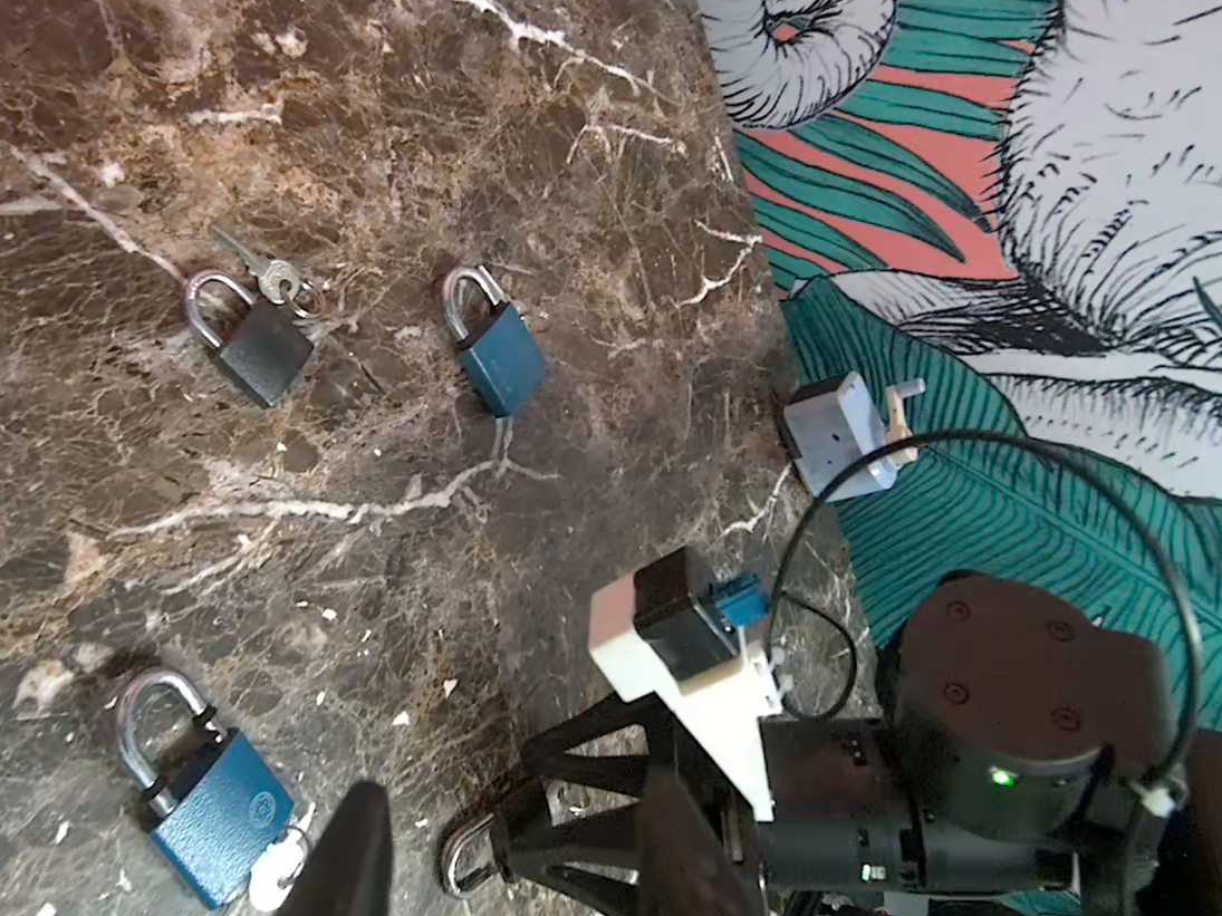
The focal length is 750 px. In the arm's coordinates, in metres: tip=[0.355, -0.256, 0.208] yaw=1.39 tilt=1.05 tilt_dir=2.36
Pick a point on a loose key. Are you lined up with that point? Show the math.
Loose key: at (268, 277)
Going straight down, the gripper lands at: (40, 731)
Error right in the image ≈ 0.052 m
Error up in the image ≈ 0.156 m
Image right, in the arm's axes = (cos(yaw), sin(yaw)) = (cos(1.39), sin(1.39)) = (0.180, 0.984)
Image up, in the arm's axes = (-sin(yaw), cos(yaw)) = (-0.984, 0.180)
Move = error right × image right + error up × image up = 0.052 × (0.180, 0.984) + 0.156 × (-0.984, 0.180) = (-0.144, 0.079) m
New position = tip + move = (0.355, -0.256) + (-0.144, 0.079) = (0.211, -0.177) m
Distance to move = √((-0.144)² + 0.079²) = 0.164 m
Lined up (within 0.02 m)? 0.164 ≥ 0.02, so no
